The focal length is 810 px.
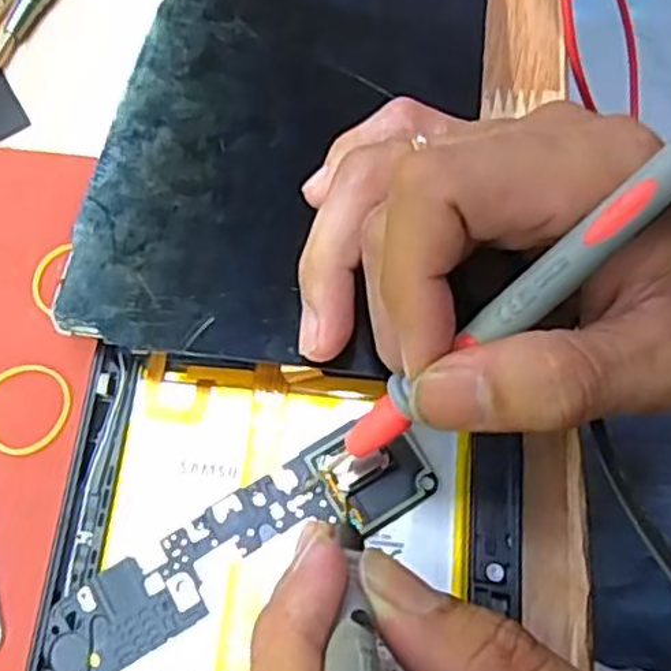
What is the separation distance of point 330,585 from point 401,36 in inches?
7.75

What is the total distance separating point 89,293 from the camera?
0.757 ft

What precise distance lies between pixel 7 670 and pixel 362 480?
0.105m

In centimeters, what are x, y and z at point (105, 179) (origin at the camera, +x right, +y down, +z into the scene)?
(-7.3, -5.0, 25.1)

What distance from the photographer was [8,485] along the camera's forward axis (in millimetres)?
229

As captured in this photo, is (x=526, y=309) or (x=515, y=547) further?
(x=515, y=547)

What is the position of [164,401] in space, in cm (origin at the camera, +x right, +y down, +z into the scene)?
(-5.0, 1.9, 23.3)

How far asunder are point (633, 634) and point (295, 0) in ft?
1.027

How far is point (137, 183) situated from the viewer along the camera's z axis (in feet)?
0.820

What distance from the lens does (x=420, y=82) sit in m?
0.269

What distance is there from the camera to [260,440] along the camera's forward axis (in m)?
0.228

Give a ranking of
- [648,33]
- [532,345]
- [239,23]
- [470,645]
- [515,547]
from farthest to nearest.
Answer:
1. [648,33]
2. [239,23]
3. [515,547]
4. [532,345]
5. [470,645]

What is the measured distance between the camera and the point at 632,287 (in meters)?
0.188

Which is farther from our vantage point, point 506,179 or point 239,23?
point 239,23

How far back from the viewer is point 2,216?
10.42 inches

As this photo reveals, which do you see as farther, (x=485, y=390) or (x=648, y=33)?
(x=648, y=33)

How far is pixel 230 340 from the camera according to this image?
0.736 ft

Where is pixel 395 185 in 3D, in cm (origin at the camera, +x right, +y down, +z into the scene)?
(1.3, -3.2, 17.2)

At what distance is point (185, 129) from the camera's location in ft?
0.854

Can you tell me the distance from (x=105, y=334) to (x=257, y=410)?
0.158 ft

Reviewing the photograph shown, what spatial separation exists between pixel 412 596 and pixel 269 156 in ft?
0.478

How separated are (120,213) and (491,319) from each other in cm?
12.4

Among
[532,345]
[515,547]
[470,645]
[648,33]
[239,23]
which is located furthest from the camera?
[648,33]
